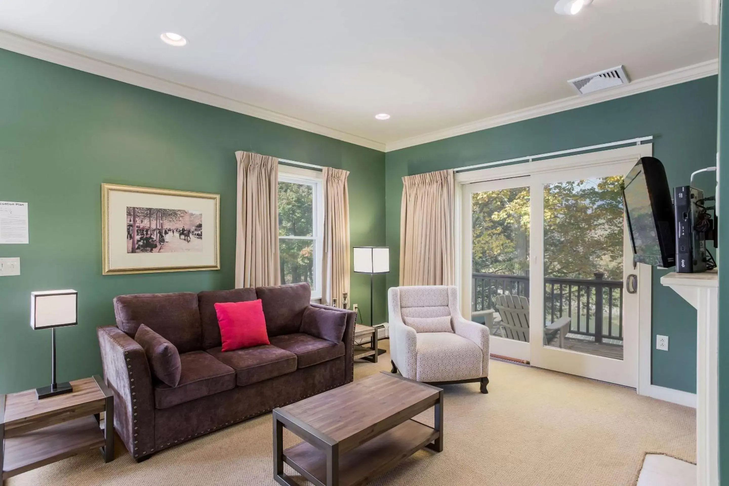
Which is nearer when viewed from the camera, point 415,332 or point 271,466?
point 271,466

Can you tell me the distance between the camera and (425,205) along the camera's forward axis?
4641 millimetres

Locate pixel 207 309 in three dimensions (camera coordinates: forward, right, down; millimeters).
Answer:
(3105, -1287, 547)

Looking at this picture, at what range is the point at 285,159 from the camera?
407cm

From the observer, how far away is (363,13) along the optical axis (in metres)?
2.27

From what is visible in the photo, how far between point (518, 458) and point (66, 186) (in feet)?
11.7

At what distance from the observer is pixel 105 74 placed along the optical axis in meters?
2.90

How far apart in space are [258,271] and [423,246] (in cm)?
200

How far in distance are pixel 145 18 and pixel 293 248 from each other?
2482mm

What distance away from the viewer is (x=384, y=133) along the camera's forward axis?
4715 millimetres

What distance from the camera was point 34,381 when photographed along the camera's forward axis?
2609 mm

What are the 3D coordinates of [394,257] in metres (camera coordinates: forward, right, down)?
(5.15, 0.41, 0.20)

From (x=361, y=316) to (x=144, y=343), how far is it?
2915 mm

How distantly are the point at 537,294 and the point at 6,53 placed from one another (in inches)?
187

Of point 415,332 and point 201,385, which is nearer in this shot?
point 201,385

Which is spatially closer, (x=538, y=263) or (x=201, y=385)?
(x=201, y=385)

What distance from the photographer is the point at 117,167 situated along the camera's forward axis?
2973 mm

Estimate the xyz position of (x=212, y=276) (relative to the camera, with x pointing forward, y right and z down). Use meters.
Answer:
(3.51, -1.41, 0.31)

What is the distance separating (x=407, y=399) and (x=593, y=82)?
9.76ft

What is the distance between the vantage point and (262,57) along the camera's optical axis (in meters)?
2.80

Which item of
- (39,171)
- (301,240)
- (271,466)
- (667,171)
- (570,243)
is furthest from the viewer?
(301,240)

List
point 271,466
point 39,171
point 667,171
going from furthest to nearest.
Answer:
point 667,171 → point 39,171 → point 271,466

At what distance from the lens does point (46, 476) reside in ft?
6.91
